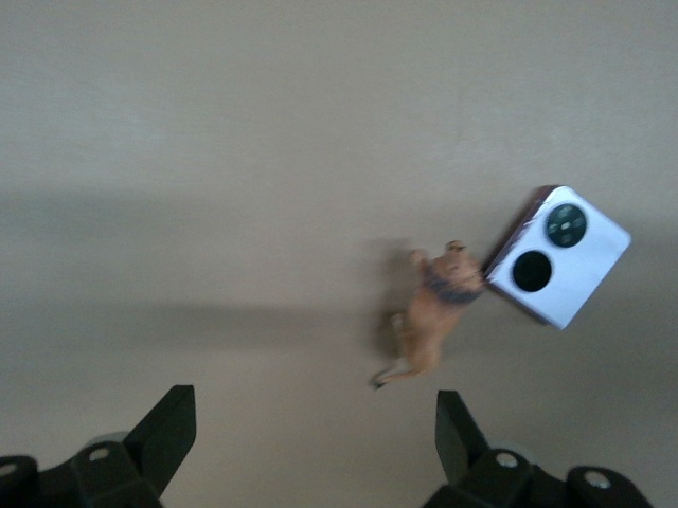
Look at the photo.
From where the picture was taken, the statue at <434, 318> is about 25.3 cm away.
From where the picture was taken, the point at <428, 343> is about 26.0 cm away.
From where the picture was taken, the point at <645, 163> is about 29.5 cm away.
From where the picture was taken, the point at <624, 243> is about 29.1 cm away.
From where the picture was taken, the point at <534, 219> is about 28.3 cm away.
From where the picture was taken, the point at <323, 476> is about 33.2 cm away.
